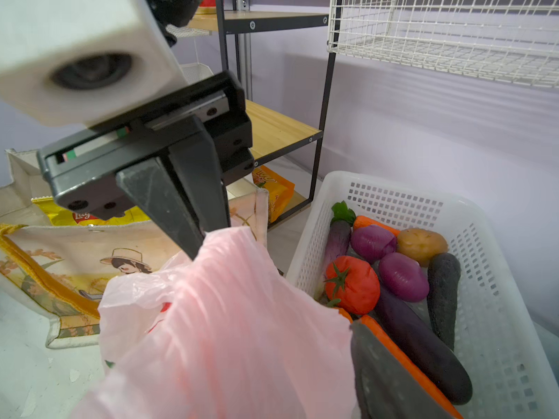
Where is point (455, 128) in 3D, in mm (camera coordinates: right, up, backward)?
(292, 127, -404)

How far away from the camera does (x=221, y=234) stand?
3.63 inches

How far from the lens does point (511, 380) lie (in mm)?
258

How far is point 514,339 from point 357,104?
1.439 ft

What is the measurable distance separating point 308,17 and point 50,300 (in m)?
0.487

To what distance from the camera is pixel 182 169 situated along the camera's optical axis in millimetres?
105

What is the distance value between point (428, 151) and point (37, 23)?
20.59 inches

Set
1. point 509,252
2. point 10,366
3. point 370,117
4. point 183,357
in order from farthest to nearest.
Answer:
point 370,117, point 509,252, point 10,366, point 183,357

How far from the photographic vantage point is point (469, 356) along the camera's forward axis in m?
0.312

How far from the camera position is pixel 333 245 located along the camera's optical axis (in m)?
0.425

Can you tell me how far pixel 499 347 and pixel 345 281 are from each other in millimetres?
175

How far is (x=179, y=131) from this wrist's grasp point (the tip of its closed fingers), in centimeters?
9.3

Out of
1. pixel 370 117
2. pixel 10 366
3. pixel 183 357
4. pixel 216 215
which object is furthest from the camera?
pixel 370 117

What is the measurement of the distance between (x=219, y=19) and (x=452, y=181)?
1.453 feet

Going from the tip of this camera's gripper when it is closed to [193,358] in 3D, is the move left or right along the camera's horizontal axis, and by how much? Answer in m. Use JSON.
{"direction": "left", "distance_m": 0.018}

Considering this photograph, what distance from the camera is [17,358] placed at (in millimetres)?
310

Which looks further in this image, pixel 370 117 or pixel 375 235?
pixel 370 117

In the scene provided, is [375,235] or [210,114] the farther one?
[375,235]

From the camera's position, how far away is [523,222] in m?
0.382

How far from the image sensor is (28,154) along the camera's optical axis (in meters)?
0.270

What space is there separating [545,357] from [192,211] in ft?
1.167

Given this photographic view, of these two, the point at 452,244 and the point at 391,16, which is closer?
the point at 391,16

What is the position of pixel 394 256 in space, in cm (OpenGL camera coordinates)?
(18.1, -6.8, -38.3)

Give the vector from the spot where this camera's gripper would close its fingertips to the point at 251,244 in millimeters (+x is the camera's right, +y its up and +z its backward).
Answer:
(-6, 35, 2)

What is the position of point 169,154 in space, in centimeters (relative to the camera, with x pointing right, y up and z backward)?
(-5.1, 2.4, -10.5)

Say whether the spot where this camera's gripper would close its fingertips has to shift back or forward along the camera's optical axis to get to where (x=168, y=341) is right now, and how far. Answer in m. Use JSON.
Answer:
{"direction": "back", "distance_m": 0.031}

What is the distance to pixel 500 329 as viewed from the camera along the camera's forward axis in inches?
11.46
